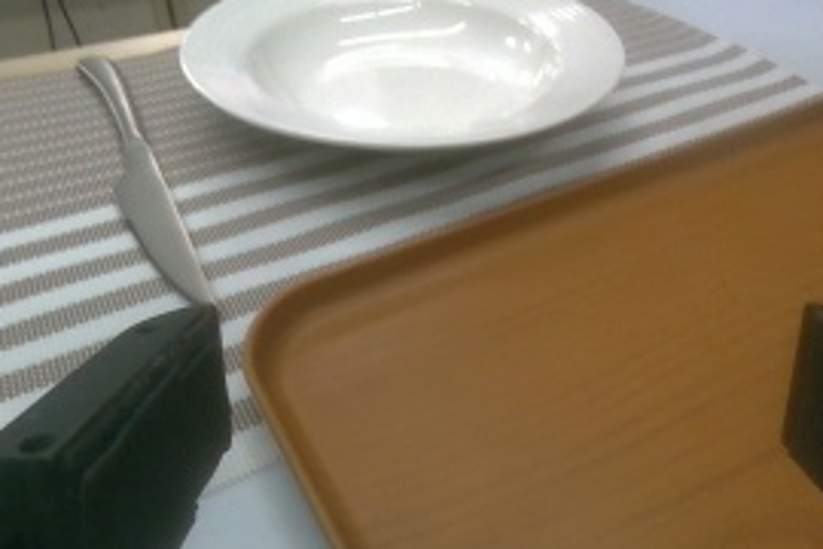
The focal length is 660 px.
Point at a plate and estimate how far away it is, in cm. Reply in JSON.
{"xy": [400, 56], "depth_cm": 37.0}
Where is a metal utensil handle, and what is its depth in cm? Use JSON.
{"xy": [99, 71], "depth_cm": 34.8}
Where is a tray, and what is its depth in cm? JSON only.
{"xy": [519, 376], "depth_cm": 20.6}
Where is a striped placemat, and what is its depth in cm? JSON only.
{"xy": [16, 279], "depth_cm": 23.3}
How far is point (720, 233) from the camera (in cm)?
26.4
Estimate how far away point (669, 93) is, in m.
0.360
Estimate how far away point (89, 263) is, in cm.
24.0
